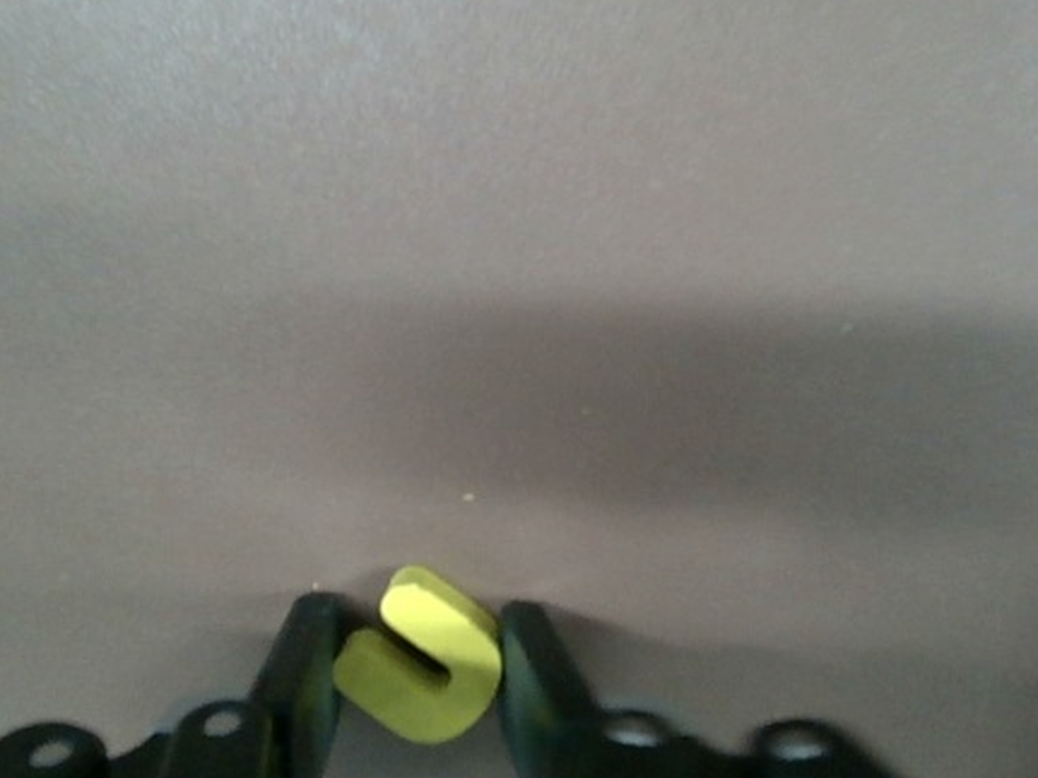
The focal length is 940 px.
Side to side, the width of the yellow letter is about 23 millimetres.
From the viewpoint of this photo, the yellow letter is 157 millimetres away.
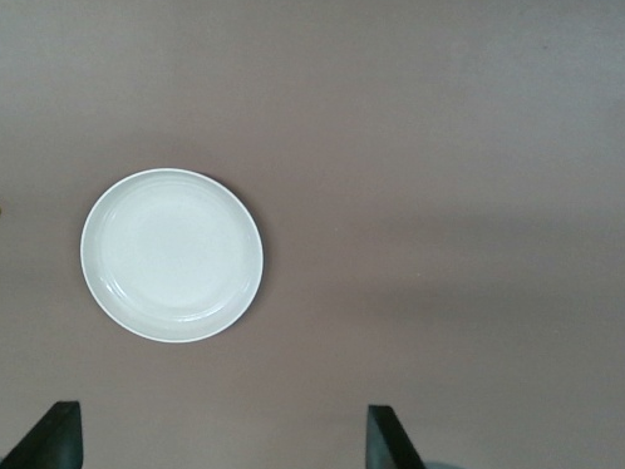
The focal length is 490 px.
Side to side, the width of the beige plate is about 200 millimetres.
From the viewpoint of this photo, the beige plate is 550 millimetres away.
